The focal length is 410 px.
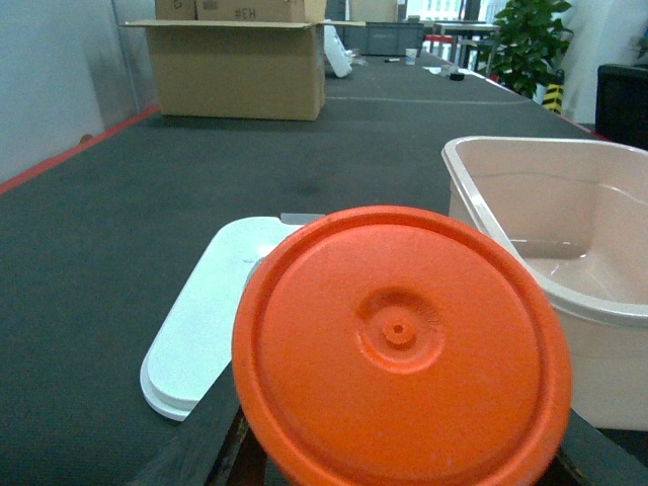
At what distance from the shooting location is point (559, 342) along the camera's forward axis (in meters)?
0.06

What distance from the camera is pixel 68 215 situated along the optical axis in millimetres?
643

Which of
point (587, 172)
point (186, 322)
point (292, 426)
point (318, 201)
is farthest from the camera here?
point (318, 201)

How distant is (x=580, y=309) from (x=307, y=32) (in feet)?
3.38

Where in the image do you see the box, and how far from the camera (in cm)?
(567, 243), 52.4 cm

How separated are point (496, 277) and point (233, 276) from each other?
439 mm

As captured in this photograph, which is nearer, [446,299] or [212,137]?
[446,299]

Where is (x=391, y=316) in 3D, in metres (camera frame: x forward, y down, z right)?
(0.065, 0.010, 0.009)

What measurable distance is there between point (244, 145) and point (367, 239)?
95.9 cm

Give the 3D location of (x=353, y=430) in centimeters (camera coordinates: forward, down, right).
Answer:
(6.1, 2.7, 0.3)

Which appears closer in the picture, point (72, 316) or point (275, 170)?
point (72, 316)

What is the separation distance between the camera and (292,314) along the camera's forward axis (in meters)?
0.06

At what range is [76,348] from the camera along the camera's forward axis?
0.40 metres

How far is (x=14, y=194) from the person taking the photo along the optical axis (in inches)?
27.78

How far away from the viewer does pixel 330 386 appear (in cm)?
6.2

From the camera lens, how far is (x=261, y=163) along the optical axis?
859 millimetres

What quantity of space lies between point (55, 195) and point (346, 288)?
0.81 metres

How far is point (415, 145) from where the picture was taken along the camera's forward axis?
1.00 m

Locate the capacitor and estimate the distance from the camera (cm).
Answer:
[401, 344], 6.4 cm
